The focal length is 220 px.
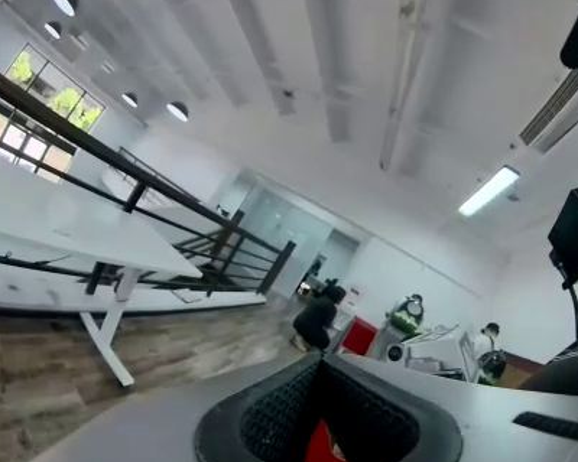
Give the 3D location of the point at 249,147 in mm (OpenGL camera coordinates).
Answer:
(-1097, 2254, -5793)

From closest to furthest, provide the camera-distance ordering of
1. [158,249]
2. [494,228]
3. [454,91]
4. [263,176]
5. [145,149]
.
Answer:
1. [158,249]
2. [454,91]
3. [494,228]
4. [263,176]
5. [145,149]

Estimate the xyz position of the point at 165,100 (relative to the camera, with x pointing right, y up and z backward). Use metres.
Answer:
(-4.610, 4.823, -7.066)

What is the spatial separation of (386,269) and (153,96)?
9.343 meters

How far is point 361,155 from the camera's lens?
4839 millimetres

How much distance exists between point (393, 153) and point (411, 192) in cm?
100.2

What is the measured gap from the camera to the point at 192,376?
4.818 feet

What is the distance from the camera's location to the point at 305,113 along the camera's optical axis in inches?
204.90

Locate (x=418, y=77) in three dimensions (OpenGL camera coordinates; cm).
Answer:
(154.1, 197.3, -215.1)

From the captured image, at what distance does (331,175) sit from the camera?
4.897 metres

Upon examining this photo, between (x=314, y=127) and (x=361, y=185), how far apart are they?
6.867ft

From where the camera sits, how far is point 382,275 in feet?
13.011

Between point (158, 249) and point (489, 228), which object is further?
point (489, 228)

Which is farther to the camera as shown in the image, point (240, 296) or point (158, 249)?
point (240, 296)

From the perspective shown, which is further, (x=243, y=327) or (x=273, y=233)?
(x=273, y=233)

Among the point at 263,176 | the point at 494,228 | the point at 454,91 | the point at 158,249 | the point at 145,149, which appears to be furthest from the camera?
the point at 145,149

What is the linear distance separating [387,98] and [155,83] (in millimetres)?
7766

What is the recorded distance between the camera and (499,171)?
1844 millimetres

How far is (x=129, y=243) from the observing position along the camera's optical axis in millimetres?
920

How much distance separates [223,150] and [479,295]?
23.442 feet

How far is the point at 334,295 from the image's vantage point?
349.0 cm

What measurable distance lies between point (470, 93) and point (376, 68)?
4.788 feet

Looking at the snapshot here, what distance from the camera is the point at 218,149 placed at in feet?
19.819
